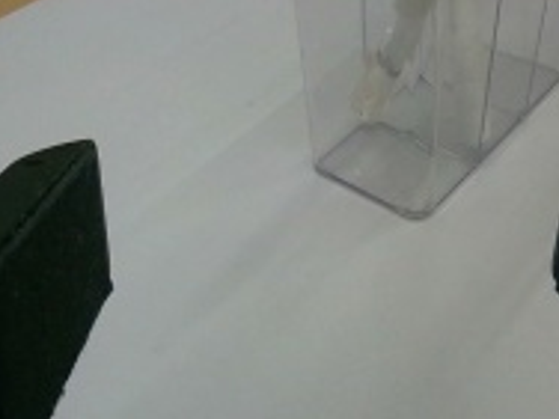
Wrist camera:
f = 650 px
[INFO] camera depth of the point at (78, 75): 37.4 cm
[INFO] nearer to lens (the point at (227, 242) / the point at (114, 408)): the point at (114, 408)
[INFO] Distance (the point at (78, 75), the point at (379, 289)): 23.1 cm
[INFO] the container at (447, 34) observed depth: 20.6 cm
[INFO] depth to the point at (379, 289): 23.8 cm
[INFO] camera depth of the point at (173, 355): 22.8 cm
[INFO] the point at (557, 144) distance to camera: 28.2 cm
